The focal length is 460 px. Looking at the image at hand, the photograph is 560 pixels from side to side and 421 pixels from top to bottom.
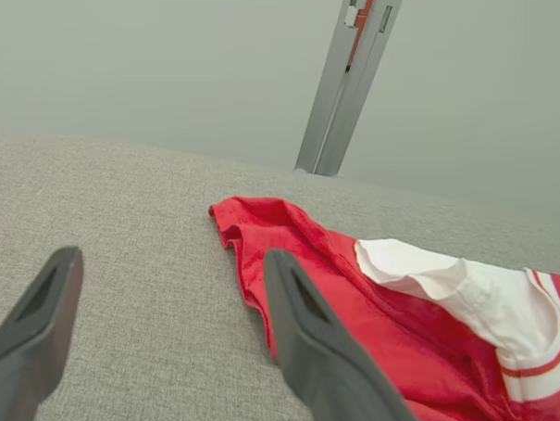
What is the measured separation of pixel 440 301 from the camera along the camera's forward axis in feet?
0.790

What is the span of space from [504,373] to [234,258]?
0.522ft

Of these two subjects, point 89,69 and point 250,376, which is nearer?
point 250,376

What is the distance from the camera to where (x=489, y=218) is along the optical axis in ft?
1.559

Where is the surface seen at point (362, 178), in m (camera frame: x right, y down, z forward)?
(0.132, -0.053, 0.829)

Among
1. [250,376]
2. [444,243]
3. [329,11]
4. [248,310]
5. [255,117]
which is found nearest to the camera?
[250,376]

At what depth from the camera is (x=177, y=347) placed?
0.767 ft

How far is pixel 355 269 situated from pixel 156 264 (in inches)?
5.09

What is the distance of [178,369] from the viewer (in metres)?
0.223

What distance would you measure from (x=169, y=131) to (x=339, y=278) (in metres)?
0.537

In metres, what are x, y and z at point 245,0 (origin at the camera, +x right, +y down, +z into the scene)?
(-0.051, -0.303, 0.678)

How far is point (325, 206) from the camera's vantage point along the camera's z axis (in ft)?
1.351

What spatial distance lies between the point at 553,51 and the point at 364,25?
26.2 centimetres

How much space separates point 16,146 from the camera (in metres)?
0.404

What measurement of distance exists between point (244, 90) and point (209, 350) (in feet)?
1.864

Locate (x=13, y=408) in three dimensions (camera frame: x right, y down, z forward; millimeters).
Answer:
(-40, 30, 60)

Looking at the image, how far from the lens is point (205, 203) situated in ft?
1.203

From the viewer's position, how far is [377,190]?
0.479 m

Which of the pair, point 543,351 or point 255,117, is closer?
point 543,351

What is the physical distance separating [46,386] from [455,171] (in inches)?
32.53

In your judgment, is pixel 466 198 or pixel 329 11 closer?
pixel 329 11

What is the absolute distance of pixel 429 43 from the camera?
2.389ft

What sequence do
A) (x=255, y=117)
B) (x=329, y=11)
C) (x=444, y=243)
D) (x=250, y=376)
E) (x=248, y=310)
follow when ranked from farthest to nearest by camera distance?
(x=255, y=117)
(x=329, y=11)
(x=444, y=243)
(x=248, y=310)
(x=250, y=376)
